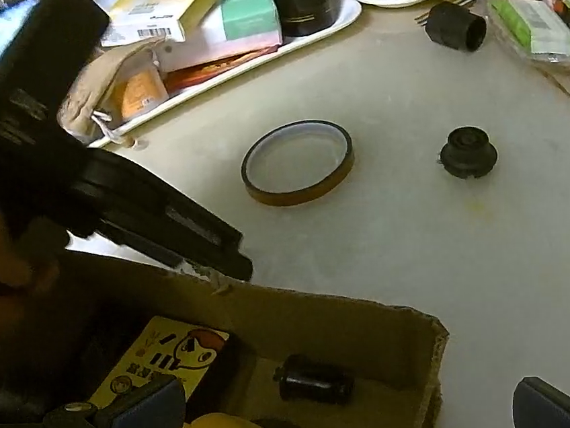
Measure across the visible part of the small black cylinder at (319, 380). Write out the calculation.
Real size ≈ 4.2 cm
Endpoints: (273, 376), (354, 383)
Size in the image = √((354 − 273)² + (383 − 376)²) = 81 px
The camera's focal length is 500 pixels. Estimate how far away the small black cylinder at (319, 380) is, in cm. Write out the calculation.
Depth = focal length × real size / size in the image = 500 × 4.2 / 81 = 25.9 cm
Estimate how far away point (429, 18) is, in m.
0.451
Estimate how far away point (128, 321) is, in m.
0.289
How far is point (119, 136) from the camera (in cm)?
42.8
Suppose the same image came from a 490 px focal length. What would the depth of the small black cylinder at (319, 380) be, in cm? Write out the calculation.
Depth = focal length × real size / size in the image = 490 × 4.2 / 81 = 25.4 cm
